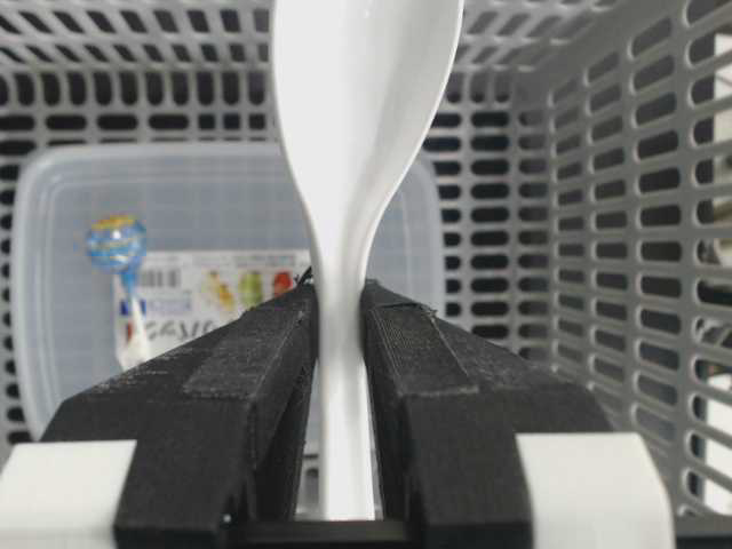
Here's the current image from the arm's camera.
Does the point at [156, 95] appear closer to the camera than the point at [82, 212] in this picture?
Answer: Nope.
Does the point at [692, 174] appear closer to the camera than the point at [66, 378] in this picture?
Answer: Yep.
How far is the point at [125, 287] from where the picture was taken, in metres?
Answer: 0.351
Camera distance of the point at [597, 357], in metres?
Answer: 0.390
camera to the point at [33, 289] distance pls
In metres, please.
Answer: 0.355
